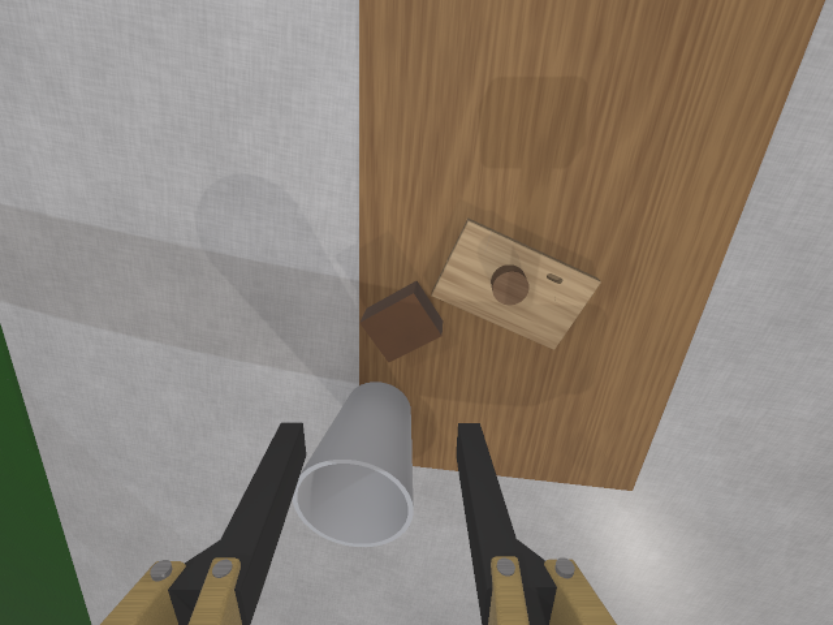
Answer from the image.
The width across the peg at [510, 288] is 0.8 inches.
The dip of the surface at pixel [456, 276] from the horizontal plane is 0°.
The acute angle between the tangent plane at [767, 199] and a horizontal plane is 0°.
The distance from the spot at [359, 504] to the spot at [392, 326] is 4.8 inches.
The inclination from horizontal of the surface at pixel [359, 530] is 83°.
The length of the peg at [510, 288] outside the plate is 0.5 inches.
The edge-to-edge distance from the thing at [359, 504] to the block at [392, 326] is 1.2 inches.
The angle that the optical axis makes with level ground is 64°.
